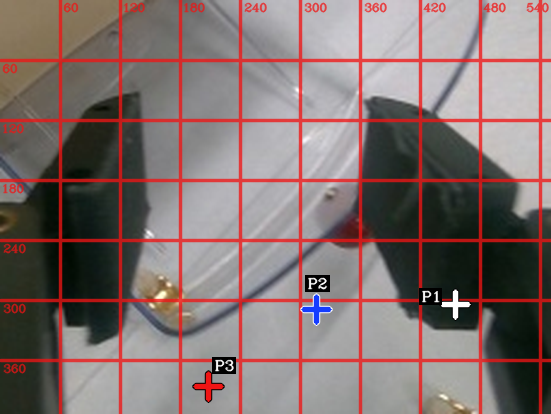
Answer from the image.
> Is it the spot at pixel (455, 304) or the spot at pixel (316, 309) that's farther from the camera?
the spot at pixel (316, 309)
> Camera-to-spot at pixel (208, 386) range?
15 cm
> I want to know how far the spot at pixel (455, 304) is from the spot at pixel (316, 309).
8 cm
